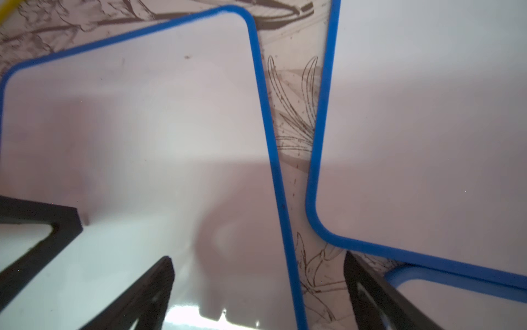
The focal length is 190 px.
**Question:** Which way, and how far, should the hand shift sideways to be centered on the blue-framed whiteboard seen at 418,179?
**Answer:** Right: 92 millimeters

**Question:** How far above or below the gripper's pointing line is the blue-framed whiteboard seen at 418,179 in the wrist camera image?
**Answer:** Up: 31 millimeters

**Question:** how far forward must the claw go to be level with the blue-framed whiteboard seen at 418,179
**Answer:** ~30 millimeters

